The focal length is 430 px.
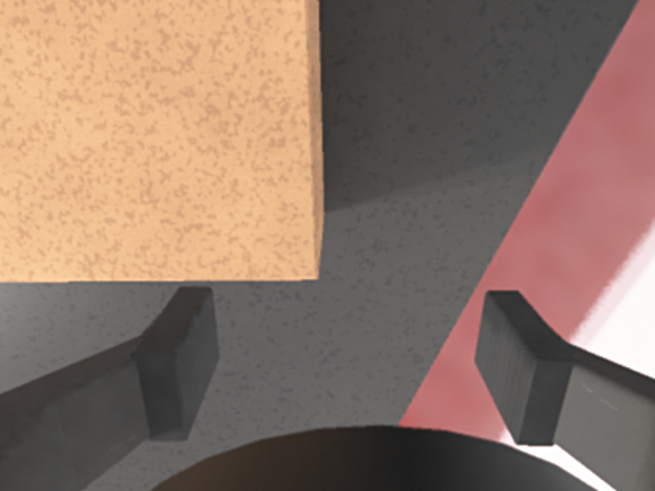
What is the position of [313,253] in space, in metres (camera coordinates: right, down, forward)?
(-0.004, 0.002, 0.127)

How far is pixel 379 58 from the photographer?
0.159 m

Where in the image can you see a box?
(123, 112)

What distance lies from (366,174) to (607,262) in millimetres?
188

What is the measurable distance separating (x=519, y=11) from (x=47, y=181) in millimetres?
164

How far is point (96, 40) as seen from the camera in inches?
4.12

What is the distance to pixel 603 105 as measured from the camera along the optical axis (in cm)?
31.9

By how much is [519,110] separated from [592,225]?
169 mm

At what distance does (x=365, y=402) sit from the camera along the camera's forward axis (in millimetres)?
230

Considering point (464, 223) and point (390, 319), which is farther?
point (390, 319)

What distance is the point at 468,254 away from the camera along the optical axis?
192mm

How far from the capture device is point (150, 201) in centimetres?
12.2

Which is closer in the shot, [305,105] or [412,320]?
[305,105]

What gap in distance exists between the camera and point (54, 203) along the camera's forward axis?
0.123 meters

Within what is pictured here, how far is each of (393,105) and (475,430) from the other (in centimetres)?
29.2

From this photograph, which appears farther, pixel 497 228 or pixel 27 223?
pixel 497 228

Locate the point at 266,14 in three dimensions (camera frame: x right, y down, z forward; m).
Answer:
(-0.015, -0.055, 0.101)

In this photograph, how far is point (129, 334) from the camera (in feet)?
0.706
